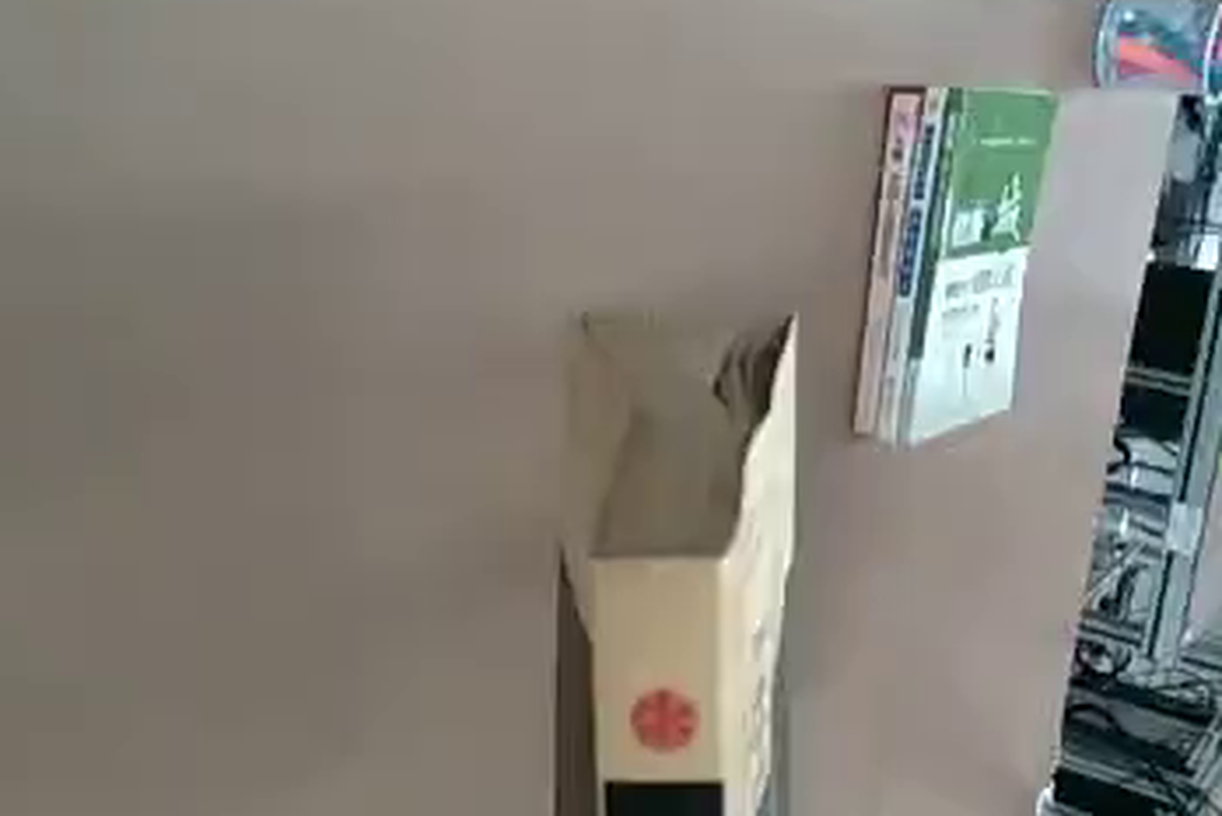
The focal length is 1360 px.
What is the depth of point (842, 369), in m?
0.910
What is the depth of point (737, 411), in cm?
13.8
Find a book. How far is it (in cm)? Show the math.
Location: (985, 138)
Edges: (936, 436), (994, 91)
Size in the image = sqrt((994 - 936)^2 + (436 - 91)^2) = 350 px
Physical size ≈ 23.8 cm
Distance = focal length * physical size / size in the image = 1360 * 23.8 / 350 = 92.5 cm
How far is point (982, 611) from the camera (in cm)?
129.8
